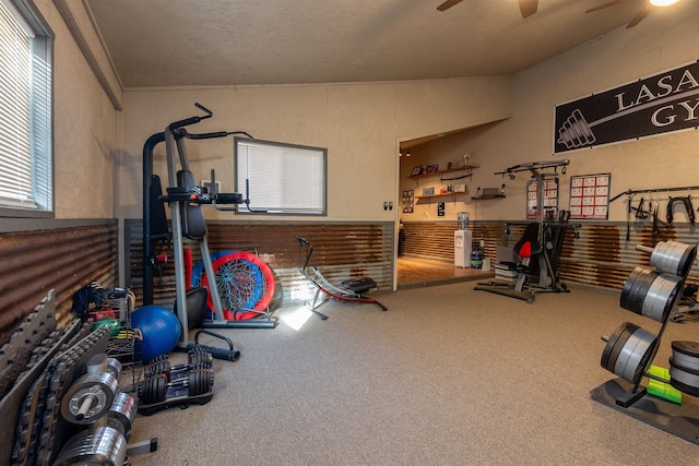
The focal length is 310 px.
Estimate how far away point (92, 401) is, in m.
1.202
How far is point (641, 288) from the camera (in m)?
2.064
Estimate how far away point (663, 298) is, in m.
1.955
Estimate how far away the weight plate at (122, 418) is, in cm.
149.7
